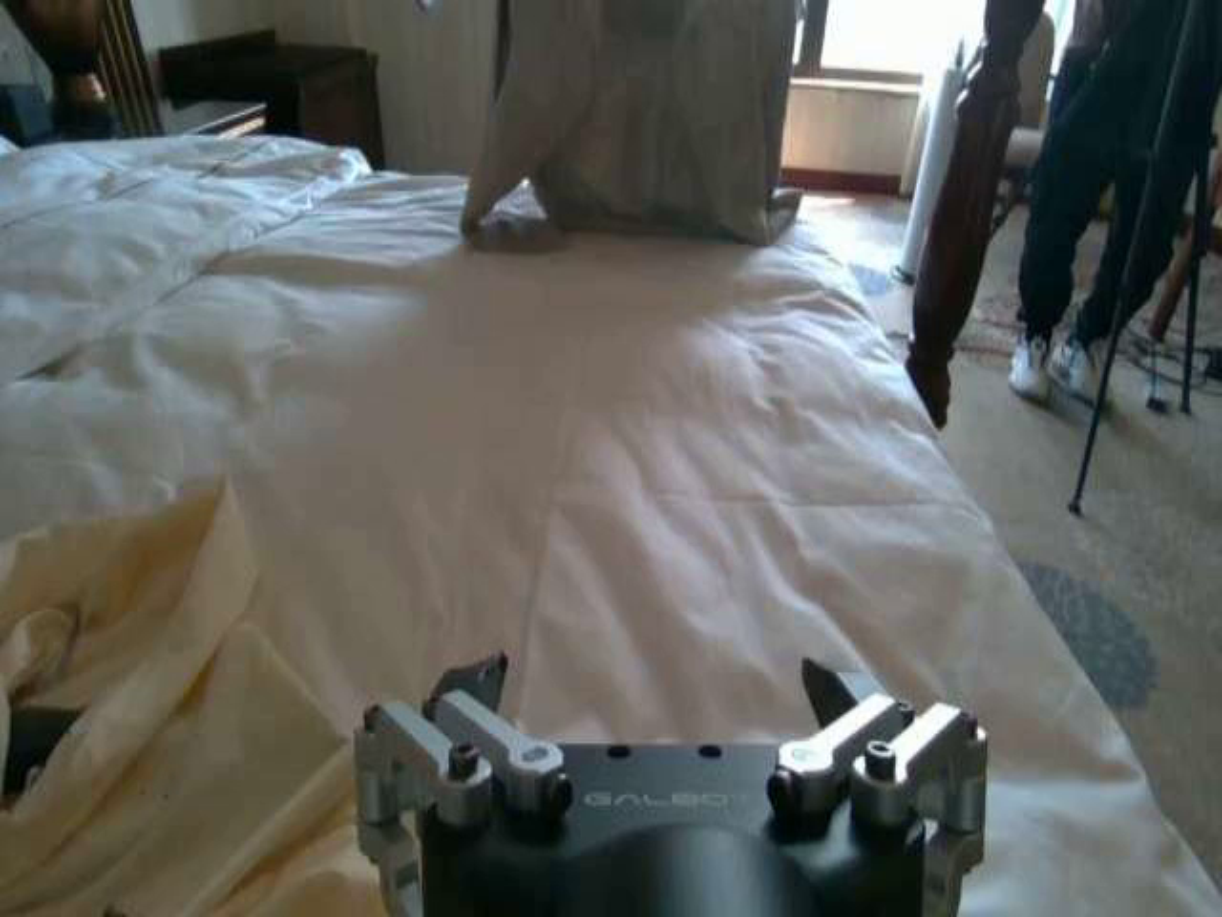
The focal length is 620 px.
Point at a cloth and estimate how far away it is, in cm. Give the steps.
Location: (638, 109)
Edge pixels: (489, 122), (783, 122)
Size in the image = 783 - 489 = 294 px
True size ≈ 51.6 cm
Depth = focal length * true size / size in the image = 620 * 51.6 / 294 = 108.8 cm
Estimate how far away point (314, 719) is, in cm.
36.9
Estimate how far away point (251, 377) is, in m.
0.72
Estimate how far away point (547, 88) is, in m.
1.06
